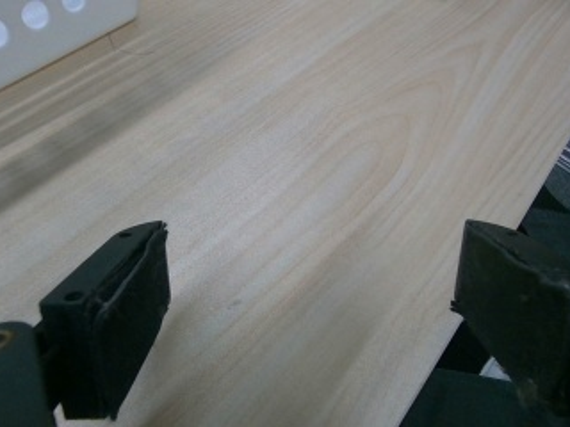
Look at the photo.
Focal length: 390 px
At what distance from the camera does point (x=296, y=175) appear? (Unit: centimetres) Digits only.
14
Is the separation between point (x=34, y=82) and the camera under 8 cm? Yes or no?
No
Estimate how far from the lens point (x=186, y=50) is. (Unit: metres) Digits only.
0.17
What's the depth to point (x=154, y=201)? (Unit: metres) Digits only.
0.13
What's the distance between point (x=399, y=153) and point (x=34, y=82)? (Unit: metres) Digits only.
0.14
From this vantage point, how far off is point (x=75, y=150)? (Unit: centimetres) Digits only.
13
